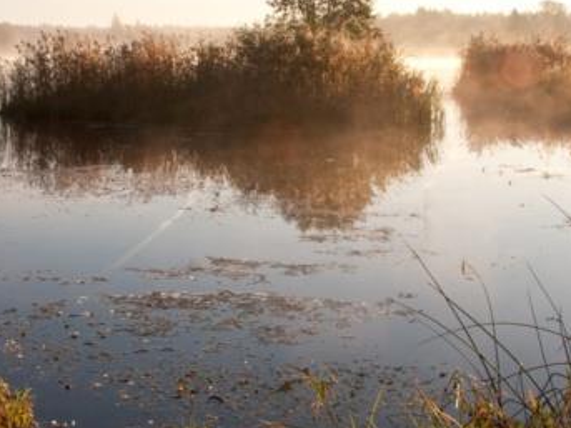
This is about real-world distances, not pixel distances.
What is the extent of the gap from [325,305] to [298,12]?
82.5 feet

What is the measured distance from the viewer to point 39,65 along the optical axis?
61.3 ft

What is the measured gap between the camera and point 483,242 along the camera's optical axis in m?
8.35

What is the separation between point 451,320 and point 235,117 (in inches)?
447

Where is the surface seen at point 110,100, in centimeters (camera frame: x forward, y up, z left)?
(1834, 234, 361)

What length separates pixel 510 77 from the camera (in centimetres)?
2256

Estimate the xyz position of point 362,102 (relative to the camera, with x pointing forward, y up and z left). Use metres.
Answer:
(16.90, 2.09, -1.41)

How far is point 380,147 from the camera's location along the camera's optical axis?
14625mm

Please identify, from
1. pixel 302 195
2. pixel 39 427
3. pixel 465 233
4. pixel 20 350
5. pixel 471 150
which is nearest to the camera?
pixel 39 427

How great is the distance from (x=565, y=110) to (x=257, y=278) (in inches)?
558

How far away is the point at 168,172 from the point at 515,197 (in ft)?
14.8

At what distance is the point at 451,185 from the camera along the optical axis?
11356mm

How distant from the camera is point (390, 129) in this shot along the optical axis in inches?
657

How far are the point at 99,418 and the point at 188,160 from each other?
9.03m

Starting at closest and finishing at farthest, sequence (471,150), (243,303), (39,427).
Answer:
1. (39,427)
2. (243,303)
3. (471,150)

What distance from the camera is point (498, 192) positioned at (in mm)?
10884

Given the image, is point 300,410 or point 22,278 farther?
point 22,278

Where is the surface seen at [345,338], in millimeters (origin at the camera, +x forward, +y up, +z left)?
(5695, -766, -363)

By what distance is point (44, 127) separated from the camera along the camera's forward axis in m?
17.4

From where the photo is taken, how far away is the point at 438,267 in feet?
24.4

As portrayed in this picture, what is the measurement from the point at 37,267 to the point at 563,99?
15.2 metres

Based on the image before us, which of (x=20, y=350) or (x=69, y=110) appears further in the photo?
(x=69, y=110)
